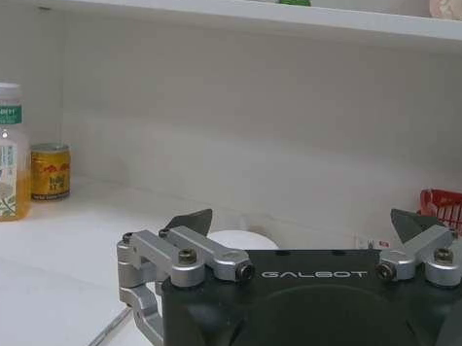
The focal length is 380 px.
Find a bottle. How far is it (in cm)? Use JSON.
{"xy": [1, 154], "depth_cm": 54.9}
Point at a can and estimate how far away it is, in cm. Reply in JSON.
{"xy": [51, 172], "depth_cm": 63.9}
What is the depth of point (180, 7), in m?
0.435
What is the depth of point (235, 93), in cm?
68.6
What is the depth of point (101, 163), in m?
0.781
